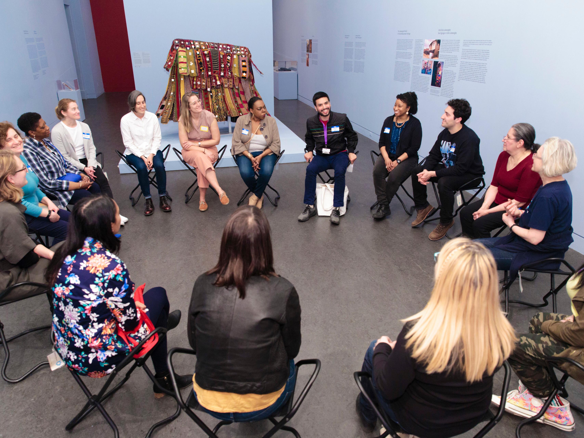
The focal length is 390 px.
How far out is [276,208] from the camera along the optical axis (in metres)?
4.67

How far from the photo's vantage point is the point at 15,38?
680 cm

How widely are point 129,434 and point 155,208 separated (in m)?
3.03

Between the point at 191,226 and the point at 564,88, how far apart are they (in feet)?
13.4

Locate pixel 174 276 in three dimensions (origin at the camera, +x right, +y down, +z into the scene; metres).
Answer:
(-1.01, 0.49, 3.32)

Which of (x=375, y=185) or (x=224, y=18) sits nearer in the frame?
(x=375, y=185)

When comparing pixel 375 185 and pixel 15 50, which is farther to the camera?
pixel 15 50

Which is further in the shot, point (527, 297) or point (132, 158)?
point (132, 158)

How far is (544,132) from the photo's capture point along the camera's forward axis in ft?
13.4

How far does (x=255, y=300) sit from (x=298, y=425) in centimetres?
105

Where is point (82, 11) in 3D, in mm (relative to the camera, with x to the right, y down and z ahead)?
(-6205, -6130, 11426)

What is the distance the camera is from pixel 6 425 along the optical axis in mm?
2040

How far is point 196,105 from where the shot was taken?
4.53 metres

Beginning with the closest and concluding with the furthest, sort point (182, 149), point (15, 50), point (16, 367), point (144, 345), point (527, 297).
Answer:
point (144, 345), point (16, 367), point (527, 297), point (182, 149), point (15, 50)

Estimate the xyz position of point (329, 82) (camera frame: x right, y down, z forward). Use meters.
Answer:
(0.92, -3.37, 9.55)

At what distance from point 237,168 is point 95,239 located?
4475 mm

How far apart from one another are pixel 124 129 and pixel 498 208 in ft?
13.1

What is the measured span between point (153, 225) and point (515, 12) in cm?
467

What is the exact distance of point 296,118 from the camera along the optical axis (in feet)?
30.4

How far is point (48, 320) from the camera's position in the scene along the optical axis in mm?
2822

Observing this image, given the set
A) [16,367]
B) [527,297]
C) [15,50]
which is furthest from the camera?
[15,50]

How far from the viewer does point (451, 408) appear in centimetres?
141

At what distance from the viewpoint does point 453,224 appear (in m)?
4.36
